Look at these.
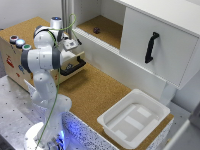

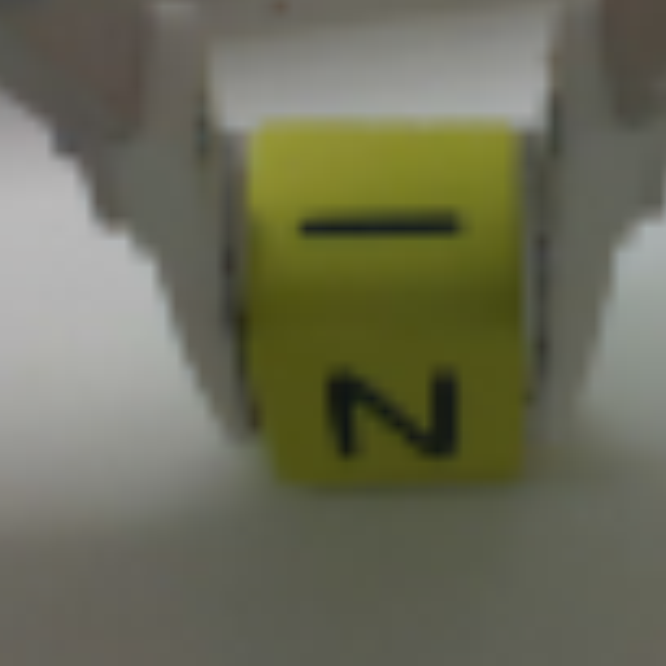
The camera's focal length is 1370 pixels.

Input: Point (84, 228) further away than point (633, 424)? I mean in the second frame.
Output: Yes
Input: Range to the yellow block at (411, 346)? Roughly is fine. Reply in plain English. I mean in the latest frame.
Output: 17 centimeters.
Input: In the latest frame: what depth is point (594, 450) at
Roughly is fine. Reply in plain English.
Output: Roughly 19 centimeters.
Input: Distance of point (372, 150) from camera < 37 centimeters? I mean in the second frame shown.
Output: Yes
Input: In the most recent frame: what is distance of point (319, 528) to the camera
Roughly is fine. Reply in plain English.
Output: Estimated at 19 centimeters.
